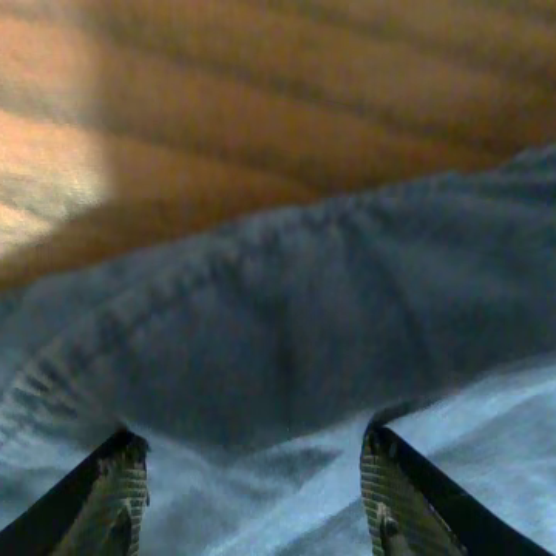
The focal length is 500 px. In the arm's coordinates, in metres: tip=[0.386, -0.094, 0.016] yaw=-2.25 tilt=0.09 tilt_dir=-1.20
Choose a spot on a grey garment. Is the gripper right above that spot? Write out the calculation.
Grey garment: at (519, 292)
Where the gripper would land: (245, 400)
Offset right in the picture ≈ 0.060 m
Offset up in the picture ≈ 0.024 m
Picture right, in the arm's axes = (cos(yaw), sin(yaw)) = (cos(-2.25), sin(-2.25)) = (-0.628, -0.778)
Picture up, in the arm's axes = (-sin(yaw), cos(yaw)) = (0.778, -0.628)
Move = offset right × picture right + offset up × picture up = 0.060 × (-0.628, -0.778) + 0.024 × (0.778, -0.628) = (-0.019, -0.062) m
New position = tip + move = (0.386, -0.094) + (-0.019, -0.062) = (0.367, -0.156) m
Distance to move = √((-0.019)² + (-0.062)²) = 0.065 m
Lined up (within 0.02 m)? 0.065 ≥ 0.02, so no
